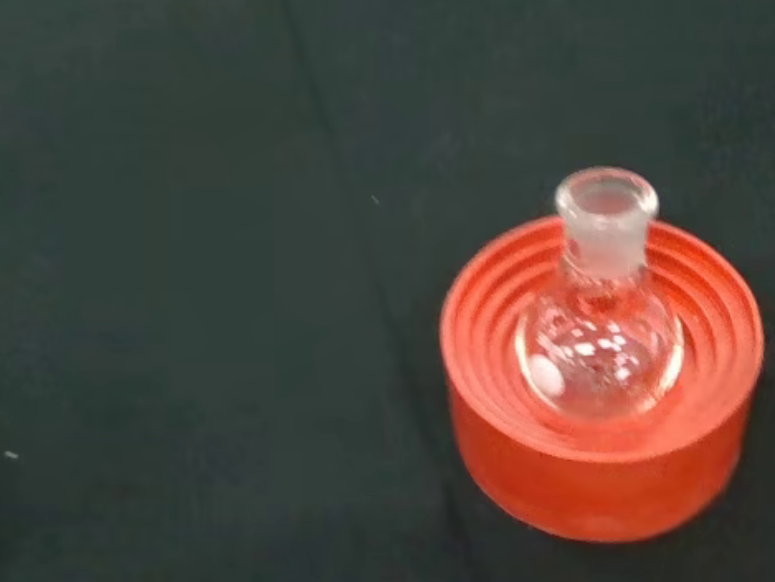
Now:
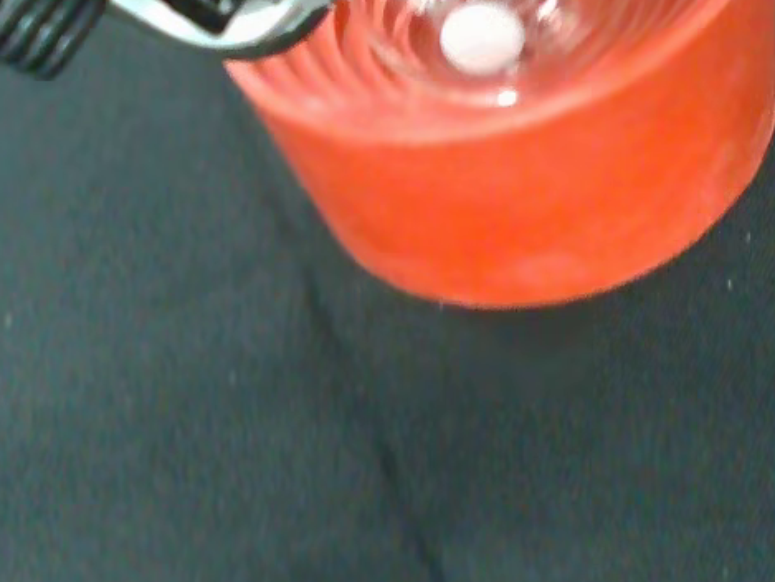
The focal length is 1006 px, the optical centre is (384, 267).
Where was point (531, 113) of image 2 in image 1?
[619, 456]
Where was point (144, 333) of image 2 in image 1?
[343, 508]
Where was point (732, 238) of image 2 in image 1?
[704, 523]
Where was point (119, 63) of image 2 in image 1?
[329, 318]
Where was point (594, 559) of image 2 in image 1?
out of view
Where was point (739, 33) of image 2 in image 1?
[725, 429]
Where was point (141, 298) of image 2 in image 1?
[341, 484]
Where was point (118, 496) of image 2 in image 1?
out of view
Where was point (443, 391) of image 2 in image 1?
out of view
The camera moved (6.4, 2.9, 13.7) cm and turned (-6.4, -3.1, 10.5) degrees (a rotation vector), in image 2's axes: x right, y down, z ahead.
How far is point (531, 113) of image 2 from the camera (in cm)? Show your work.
Same point in image 1: (619, 456)
Lens distortion: small
Without the rotation = (619, 456) rotated by (6.4, 3.1, -10.5) degrees = (694, 293)
Disparity in y = 293 − 113 = 180 px
Pixels from centre = 293 − 267 = 26 px
Depth = (focal length × move down − pixels from centre × move ahead) / disparity = (1006 × 2.9 − 26 × 13.7) / 180 = (2917.4 − 356.2) / 180 = 2561.2 / 180 = 14.2 cm
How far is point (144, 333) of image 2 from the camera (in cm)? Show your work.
Same point in image 1: (343, 508)
Lens distortion: small
Without the rotation = (343, 508) rotated by (6.4, 3.1, -10.5) degrees = (431, 391)
Disparity in x = 431 − 144 = 287 px
Pixels from centre = 431 − 384 = 47 px
Depth = (focal length × move right − pixels from centre × move ahead) / disparity = (1006 × 6.4 − 47 × 13.7) / 287 = (6438.4 − 643.9) / 287 = 5794.5 / 287 = 20.2 cm
